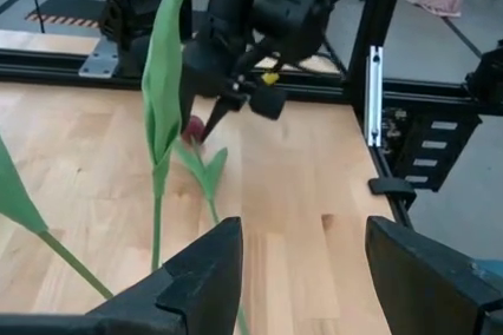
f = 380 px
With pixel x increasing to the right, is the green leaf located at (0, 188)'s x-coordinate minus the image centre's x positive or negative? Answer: negative
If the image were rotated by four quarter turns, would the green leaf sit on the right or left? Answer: left
